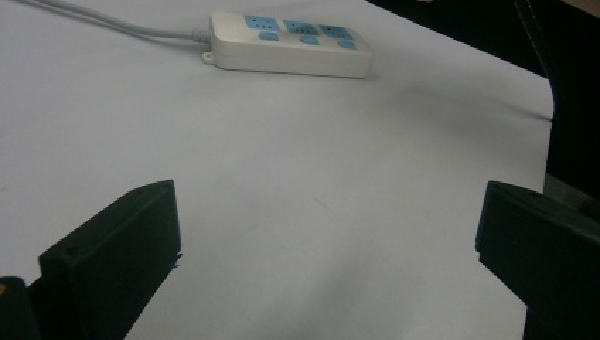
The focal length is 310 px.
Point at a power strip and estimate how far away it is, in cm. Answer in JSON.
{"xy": [265, 44], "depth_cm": 28.1}
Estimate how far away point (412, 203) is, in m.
0.22
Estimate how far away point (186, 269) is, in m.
0.15
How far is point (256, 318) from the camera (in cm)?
14.3
